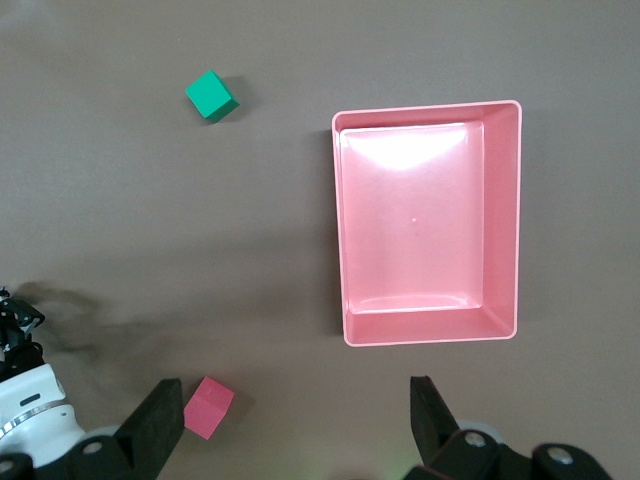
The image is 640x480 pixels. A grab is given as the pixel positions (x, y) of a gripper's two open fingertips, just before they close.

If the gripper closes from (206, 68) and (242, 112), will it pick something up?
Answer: Yes

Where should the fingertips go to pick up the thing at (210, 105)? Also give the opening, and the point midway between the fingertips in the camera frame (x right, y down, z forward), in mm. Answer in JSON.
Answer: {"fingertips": [[196, 112], [234, 83]], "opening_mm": 71, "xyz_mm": [-157, -212, 569]}

